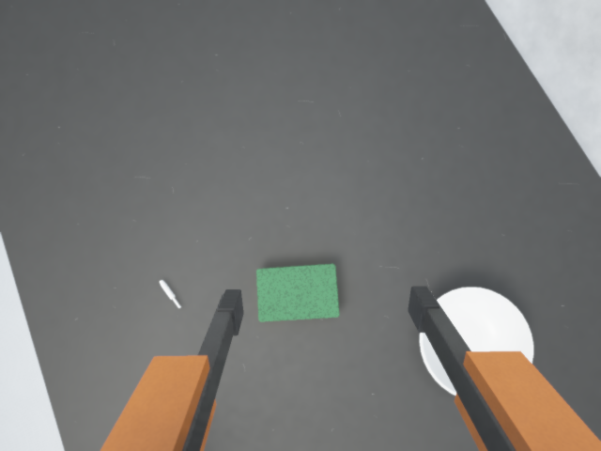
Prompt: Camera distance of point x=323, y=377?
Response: Around 42.7 centimeters.

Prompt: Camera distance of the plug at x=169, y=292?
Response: Around 45.1 centimeters.

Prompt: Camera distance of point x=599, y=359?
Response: Around 40.9 centimeters.

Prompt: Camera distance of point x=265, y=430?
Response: Around 42.2 centimeters.

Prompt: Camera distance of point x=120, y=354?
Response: Around 44.9 centimeters.

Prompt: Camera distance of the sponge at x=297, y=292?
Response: Around 42.0 centimeters.

